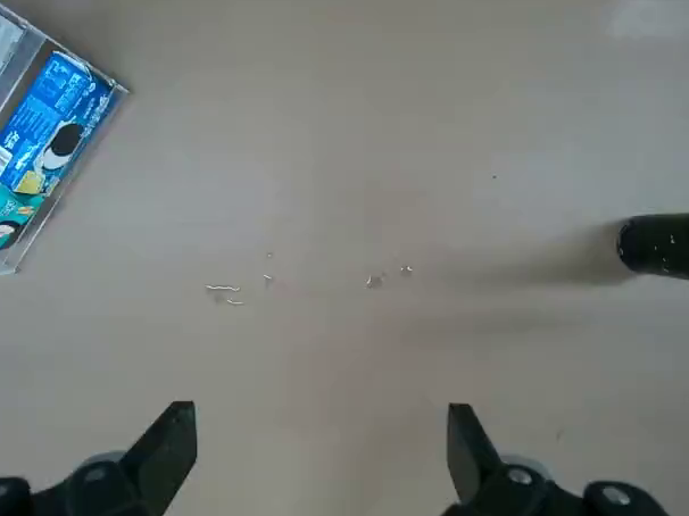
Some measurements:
[request] Estimate the real-world distance between point column 508, row 323 and point column 42, row 380. In centimetres, please.
[reply] About 69.2 cm.
[request] I'd like the distance from the camera to point column 430, row 406. In centimetres, please.
[reply] About 65.3 cm.
[request] What's the range from the camera to point column 117, row 216? In centimetres, please.
[reply] About 62.9 cm.
[request] How far is point column 287, row 217 from where the picture was taken? In centimetres, please.
[reply] About 63.2 cm.
[request] Point column 143, row 47 to point column 92, row 222, how far? In centimetres, please.
[reply] About 25.5 cm.
[request] I need the actual distance from point column 117, row 216 to point column 430, row 406, not the on-screen one. In centimetres, please.
[reply] About 53.2 cm.
[request] Give me the range from the camera to point column 143, row 47. In centimetres, please.
[reply] About 61.4 cm.
[request] How much distance separates the camera from point column 92, row 222? In centimetres, please.
[reply] About 62.9 cm.
